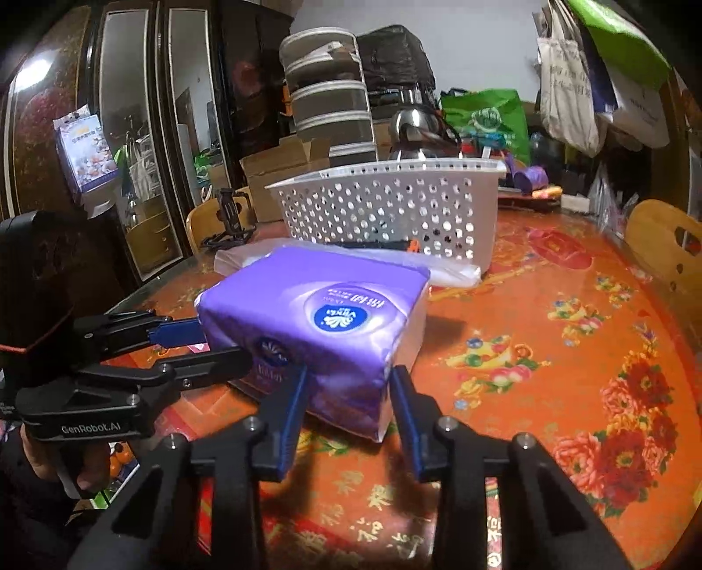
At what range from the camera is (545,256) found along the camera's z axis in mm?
303

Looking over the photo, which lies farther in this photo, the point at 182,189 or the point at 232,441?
the point at 182,189

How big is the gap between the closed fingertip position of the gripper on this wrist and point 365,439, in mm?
51

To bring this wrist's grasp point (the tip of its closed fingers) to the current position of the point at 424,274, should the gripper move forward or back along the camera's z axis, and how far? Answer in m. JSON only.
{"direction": "forward", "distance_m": 0.030}

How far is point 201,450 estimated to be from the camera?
64 mm

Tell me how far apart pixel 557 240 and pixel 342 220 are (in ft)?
1.191

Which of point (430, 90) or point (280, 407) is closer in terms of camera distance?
point (280, 407)

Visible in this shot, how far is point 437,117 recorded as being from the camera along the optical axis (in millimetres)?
452

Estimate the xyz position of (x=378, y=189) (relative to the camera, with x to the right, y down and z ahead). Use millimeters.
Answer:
(32, -115, 258)

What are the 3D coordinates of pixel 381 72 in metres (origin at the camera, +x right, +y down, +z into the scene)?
(0.149, -1.000, 0.854)

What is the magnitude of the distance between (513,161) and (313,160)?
1.742ft

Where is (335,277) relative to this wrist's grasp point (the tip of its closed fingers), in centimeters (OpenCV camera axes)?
(-0.8, -5.0, 2.0)

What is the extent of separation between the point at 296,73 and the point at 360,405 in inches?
34.54

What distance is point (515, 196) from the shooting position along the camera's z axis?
0.496 m

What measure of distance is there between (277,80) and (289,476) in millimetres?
1654

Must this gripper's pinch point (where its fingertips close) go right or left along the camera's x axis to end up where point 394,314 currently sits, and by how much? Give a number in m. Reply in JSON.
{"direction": "right", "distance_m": 0.020}

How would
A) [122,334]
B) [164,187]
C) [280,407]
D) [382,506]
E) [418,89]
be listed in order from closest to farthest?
[280,407], [382,506], [122,334], [164,187], [418,89]

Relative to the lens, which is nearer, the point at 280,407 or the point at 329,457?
the point at 280,407

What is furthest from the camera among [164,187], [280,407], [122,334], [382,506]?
[164,187]

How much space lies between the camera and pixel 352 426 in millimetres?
126

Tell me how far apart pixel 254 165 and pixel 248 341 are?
2.131 feet

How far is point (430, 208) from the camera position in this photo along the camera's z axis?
247 mm

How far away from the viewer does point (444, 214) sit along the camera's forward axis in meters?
0.246

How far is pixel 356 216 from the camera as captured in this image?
0.292m

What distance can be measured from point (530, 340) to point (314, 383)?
0.180m

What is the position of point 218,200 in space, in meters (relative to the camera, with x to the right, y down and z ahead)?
(-0.283, -0.221, 0.512)

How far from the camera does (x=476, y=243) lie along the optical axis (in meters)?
0.250
